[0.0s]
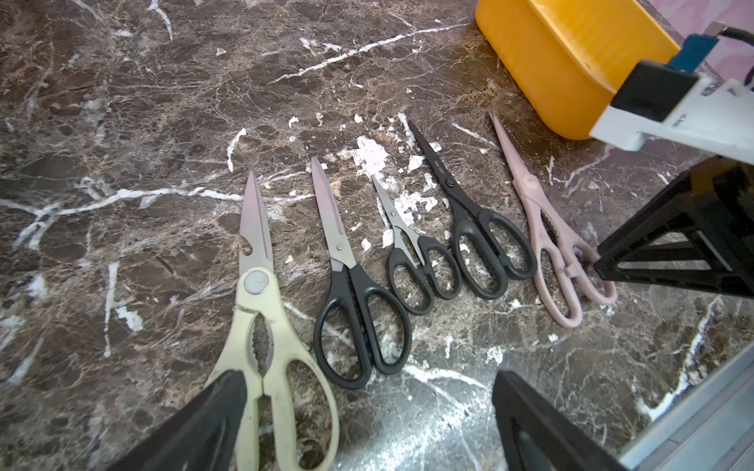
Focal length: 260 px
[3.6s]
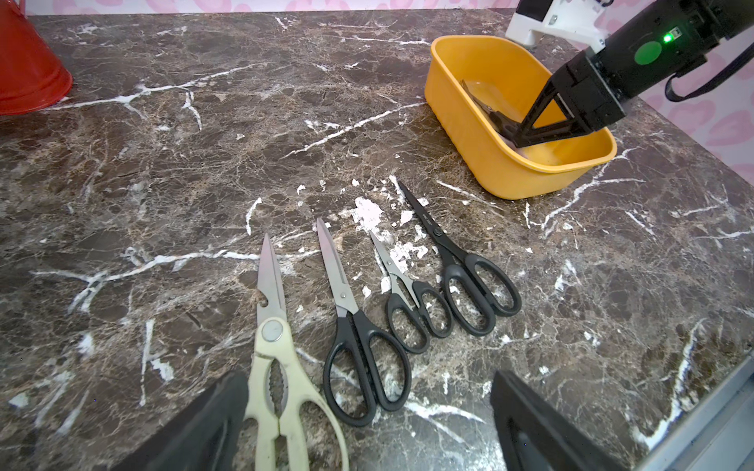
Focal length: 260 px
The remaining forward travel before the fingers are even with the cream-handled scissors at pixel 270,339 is 81 millimeters.
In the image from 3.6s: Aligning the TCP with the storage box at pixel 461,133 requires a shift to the right.
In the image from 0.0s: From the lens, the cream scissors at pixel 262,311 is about 169 millimeters away.
